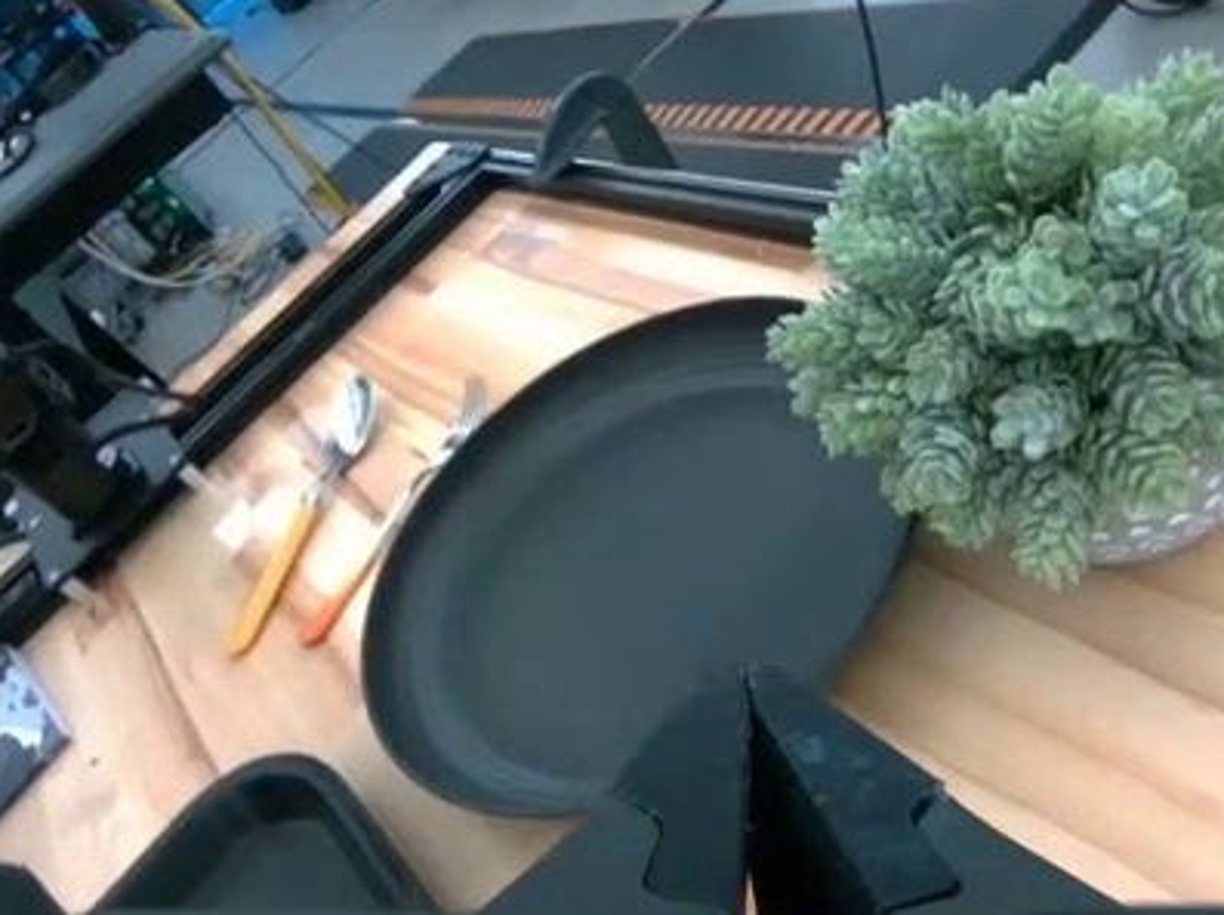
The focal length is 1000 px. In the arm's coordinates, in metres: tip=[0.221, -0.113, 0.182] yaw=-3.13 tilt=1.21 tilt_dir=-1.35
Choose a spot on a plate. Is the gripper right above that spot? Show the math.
Plate: pixel (645, 543)
Going straight down, the gripper lands: below the picture
Error right in the picture ≈ -0.115 m
Error up in the picture ≈ 0.235 m
Picture right, in the arm's axes = (cos(yaw), sin(yaw)) = (cos(-3.13), sin(-3.13)) = (-1.000, -0.012)
Picture up, in the arm's axes = (-sin(yaw), cos(yaw)) = (0.012, -1.000)
Move = error right × picture right + error up × picture up = -0.115 × (-1.000, -0.012) + 0.235 × (0.012, -1.000) = (0.118, -0.234) m
New position = tip + move = (0.221, -0.113) + (0.118, -0.234) = (0.339, -0.347) m
Distance to move = √(0.118² + (-0.234)²) = 0.262 m
Lined up (within 0.02 m)? 0.262 ≥ 0.02, so no
